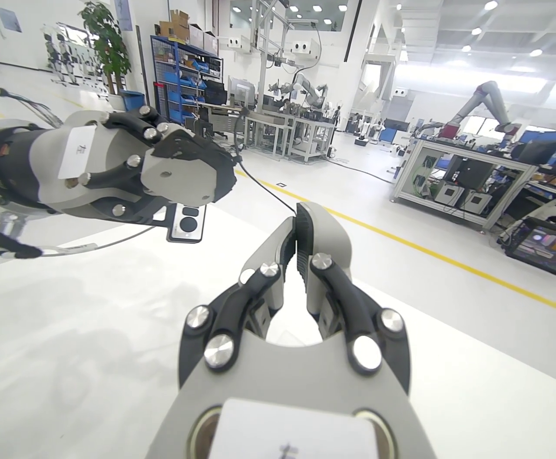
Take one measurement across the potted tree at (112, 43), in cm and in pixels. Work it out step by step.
True size ≈ 52.8 cm
Opposite edges: (96, 50), (123, 40)
Apparent size = √((123 − 96)² + (50 − 40)²) = 29 px
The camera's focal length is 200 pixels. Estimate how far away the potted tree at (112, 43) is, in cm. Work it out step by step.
Distance = focal length × true size / apparent size = 200 × 52.8 / 29 = 364.1 cm
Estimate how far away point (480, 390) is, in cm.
29.3
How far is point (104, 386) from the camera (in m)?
0.216
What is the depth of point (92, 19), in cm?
347.9
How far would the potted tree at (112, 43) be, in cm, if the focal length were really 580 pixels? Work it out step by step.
Distance = focal length × true size / apparent size = 580 × 52.8 / 29 = 1056.0 cm
